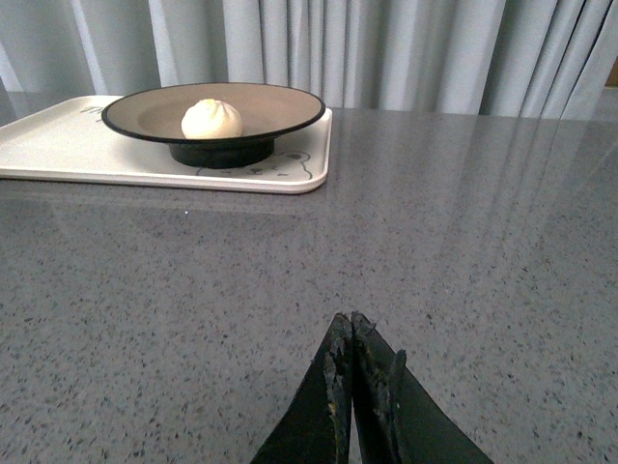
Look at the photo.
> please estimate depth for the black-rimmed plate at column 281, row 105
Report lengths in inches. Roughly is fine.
18 inches
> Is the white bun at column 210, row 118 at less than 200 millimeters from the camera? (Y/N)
N
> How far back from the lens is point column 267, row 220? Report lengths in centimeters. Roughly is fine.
32 centimeters
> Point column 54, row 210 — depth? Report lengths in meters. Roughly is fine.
0.33 meters
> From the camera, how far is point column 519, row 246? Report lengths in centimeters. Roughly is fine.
29 centimeters
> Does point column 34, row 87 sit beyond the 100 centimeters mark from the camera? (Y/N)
N
